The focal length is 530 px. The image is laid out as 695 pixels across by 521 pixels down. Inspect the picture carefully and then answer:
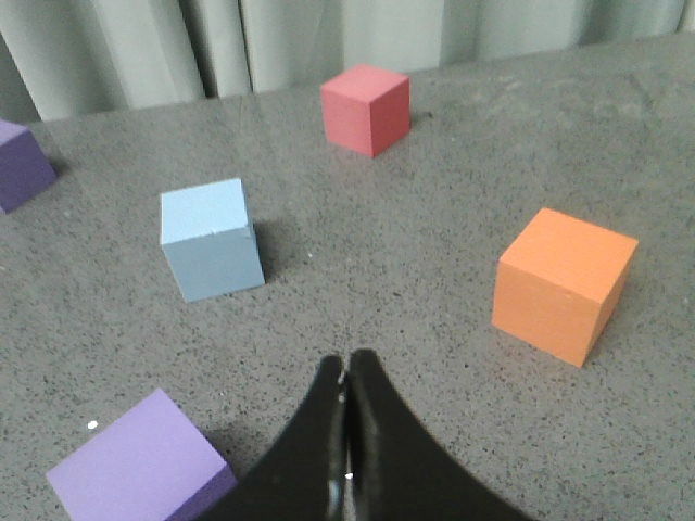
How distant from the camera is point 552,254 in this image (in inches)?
12.37

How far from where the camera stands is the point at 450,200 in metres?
0.458

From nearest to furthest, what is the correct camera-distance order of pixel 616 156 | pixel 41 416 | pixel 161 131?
pixel 41 416, pixel 616 156, pixel 161 131

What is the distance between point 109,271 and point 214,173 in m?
0.144

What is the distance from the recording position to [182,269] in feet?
1.235

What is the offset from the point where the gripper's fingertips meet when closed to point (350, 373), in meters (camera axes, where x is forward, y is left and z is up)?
(-0.014, 0.002, 0.008)

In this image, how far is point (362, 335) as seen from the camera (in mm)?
362

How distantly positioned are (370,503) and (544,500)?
25.2 centimetres

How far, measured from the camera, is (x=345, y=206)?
46.5 centimetres

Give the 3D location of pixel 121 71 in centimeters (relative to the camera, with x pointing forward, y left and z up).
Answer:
(64.3, 26.6, 21.1)

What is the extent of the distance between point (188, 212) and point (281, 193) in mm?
122

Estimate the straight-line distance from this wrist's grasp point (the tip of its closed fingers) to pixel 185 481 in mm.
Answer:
158

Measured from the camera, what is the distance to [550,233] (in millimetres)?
327

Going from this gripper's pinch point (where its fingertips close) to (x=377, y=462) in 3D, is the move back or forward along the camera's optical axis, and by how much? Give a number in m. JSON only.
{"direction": "back", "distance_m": 0.043}

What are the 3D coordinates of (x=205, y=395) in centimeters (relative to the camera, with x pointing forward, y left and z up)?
(33.9, 8.7, -9.3)

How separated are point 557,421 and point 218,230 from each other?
0.241 m

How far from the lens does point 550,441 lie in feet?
0.977

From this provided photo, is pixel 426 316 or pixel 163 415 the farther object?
pixel 426 316

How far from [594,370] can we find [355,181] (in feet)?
0.838

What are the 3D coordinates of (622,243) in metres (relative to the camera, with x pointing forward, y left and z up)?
(0.316, -0.163, 0.003)

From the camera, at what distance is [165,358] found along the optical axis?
0.363 metres

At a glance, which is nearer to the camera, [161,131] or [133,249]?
[133,249]

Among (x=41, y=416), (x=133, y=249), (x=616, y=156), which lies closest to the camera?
(x=41, y=416)

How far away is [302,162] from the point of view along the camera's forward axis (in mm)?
523

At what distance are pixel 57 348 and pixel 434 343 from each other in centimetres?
26.3

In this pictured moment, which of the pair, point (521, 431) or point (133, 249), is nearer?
point (521, 431)

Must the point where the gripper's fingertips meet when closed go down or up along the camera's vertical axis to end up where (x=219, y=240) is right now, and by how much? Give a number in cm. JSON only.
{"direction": "up", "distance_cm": 3.7}
